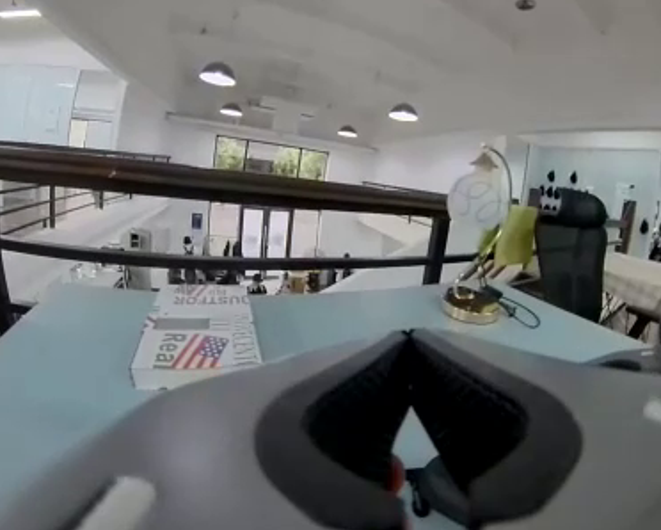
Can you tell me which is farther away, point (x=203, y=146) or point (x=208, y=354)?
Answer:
I think point (x=203, y=146).
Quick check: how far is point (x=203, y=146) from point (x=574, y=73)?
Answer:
Around 7.1 metres.
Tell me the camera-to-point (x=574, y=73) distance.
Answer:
Approximately 1.9 metres.
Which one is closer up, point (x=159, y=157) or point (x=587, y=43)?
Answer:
Point (x=587, y=43) is nearer the lens.
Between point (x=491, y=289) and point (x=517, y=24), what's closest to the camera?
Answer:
Point (x=491, y=289) is nearer.
